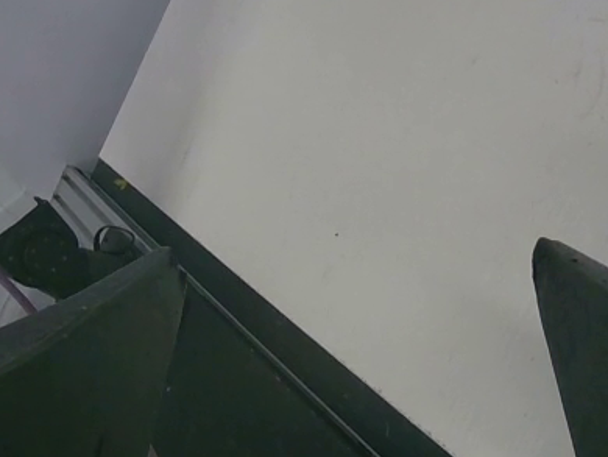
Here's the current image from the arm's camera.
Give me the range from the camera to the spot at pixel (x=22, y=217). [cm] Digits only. 53.5
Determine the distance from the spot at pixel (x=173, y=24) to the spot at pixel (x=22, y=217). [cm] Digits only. 34.4
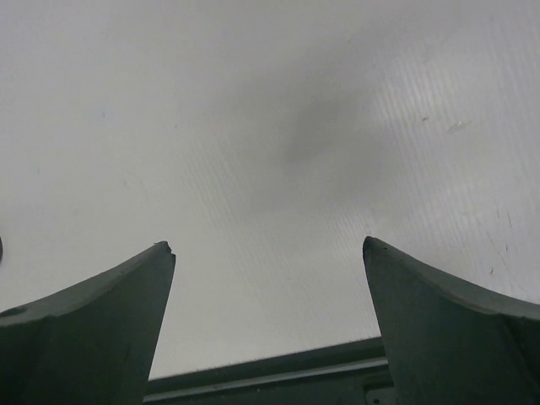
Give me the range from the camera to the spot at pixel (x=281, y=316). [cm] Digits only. 33.6
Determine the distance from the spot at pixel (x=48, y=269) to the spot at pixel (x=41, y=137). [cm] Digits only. 16.2
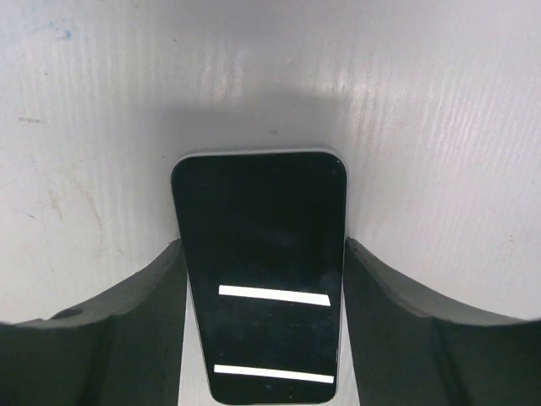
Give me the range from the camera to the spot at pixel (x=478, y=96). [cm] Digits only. 12.6
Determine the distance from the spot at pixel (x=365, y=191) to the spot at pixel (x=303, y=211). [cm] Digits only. 2.9
